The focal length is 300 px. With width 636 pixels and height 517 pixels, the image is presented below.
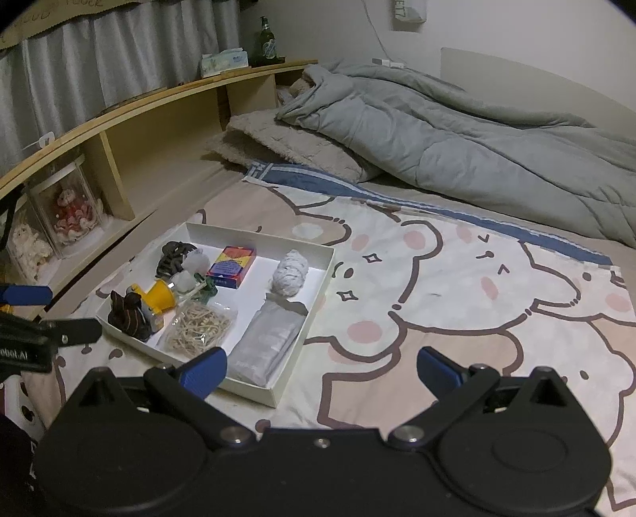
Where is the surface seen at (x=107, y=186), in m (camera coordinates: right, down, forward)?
(-0.557, -0.233, 0.588)

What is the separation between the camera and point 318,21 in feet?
3.139

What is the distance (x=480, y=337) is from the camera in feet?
1.243

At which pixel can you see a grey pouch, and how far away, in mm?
(264, 343), 369 mm

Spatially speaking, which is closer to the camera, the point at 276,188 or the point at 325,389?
the point at 325,389

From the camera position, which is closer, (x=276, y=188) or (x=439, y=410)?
(x=439, y=410)

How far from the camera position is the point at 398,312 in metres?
0.429

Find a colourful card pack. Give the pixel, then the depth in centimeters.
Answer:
(232, 266), 48.6 centimeters

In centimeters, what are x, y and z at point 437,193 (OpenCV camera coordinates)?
(30.2, -22.1, 73.2)

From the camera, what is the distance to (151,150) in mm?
834

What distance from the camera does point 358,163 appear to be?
2.520ft

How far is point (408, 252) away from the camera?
520 mm

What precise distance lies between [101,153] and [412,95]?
2.895 feet

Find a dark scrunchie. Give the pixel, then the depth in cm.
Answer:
(170,258), 46.9 cm

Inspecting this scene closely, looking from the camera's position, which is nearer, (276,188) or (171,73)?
(276,188)

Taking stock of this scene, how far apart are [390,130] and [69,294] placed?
0.877 m

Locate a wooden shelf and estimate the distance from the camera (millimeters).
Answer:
(139, 127), 754 millimeters

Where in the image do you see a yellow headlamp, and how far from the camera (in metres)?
(158, 296), 0.402 metres

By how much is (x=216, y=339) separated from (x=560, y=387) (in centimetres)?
38.8

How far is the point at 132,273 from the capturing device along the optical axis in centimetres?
43.4

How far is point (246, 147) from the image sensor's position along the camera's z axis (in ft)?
2.646

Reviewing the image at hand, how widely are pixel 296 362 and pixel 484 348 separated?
0.856 feet

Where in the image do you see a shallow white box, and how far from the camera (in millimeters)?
(318,294), 421 millimeters
